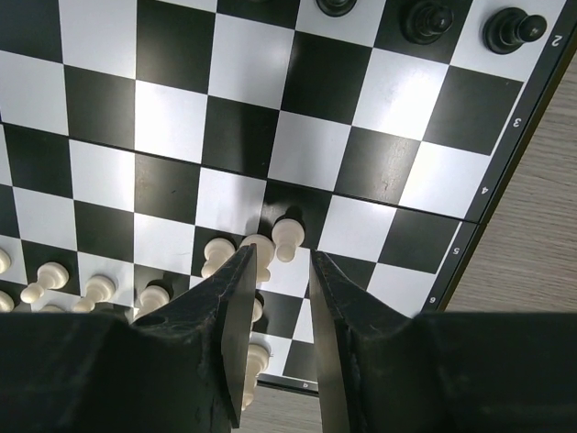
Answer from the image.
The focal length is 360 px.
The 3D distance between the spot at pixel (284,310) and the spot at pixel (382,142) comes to four inches.
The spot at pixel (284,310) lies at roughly eight inches from the camera.
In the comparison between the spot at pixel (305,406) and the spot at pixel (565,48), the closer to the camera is the spot at pixel (565,48).
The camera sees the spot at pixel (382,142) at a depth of six inches.
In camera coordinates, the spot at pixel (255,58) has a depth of six inches.
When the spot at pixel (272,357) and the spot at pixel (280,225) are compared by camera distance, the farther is the spot at pixel (272,357).
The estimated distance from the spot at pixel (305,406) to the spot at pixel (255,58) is nine inches.
